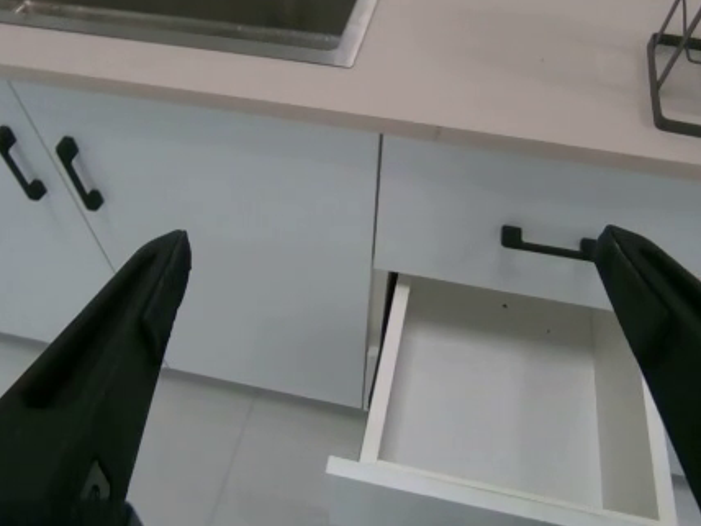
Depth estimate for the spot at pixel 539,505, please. 47.6 centimeters, roughly.
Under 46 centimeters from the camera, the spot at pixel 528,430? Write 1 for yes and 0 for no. 0
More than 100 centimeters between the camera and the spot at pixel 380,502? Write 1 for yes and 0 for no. 0
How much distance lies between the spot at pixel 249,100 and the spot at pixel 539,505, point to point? My estimate is 45.0 centimeters.
